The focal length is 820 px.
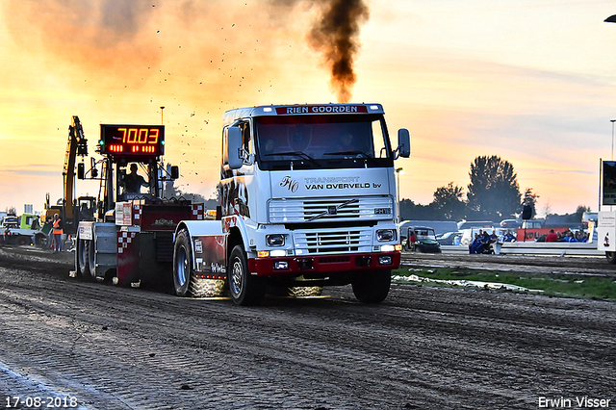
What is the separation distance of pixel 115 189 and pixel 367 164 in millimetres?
10084

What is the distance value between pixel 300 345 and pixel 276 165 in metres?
4.34

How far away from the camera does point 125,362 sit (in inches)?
306

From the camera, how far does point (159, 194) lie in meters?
21.0

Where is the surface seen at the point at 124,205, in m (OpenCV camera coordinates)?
(-4.19, 0.01, 18.70)

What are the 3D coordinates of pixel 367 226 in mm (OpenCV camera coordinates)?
(926, 339, 12820)

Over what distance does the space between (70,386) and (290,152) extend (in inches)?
261

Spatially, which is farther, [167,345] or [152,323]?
[152,323]

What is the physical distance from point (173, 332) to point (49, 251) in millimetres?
35142

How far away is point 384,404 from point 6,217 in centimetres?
5930

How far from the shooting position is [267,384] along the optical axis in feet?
21.8

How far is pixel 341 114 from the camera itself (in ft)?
42.2

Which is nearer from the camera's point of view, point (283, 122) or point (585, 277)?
point (283, 122)

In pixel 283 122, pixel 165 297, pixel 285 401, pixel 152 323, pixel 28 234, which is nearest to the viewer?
pixel 285 401

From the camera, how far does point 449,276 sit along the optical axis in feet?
68.7

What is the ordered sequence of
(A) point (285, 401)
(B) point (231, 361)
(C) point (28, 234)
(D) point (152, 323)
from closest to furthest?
1. (A) point (285, 401)
2. (B) point (231, 361)
3. (D) point (152, 323)
4. (C) point (28, 234)

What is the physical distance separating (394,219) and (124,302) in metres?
4.74

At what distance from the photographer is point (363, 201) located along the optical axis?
41.5ft

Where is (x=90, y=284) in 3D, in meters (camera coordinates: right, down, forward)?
(-4.98, 1.82, 18.78)

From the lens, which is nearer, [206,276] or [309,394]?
[309,394]

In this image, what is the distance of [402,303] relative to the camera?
1355cm

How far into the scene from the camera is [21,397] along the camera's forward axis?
6223 mm

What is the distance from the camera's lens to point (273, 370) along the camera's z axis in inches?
286
